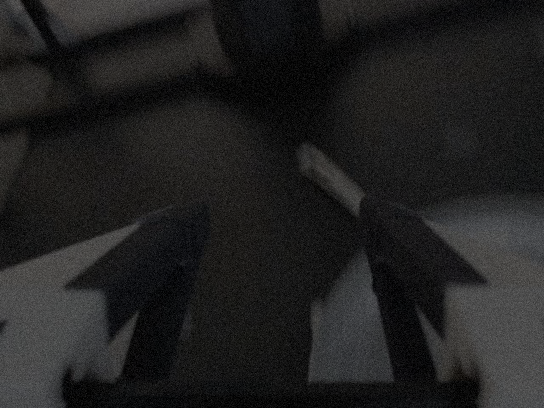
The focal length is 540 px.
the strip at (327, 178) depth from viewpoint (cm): 49.4
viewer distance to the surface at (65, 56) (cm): 77.4
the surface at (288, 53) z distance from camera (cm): 58.9
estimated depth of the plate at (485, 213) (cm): 42.7
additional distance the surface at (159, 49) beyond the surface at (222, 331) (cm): 33.3
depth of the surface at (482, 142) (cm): 48.4
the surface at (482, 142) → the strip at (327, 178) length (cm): 14.2
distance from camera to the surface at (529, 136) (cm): 47.6
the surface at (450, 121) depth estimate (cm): 51.2
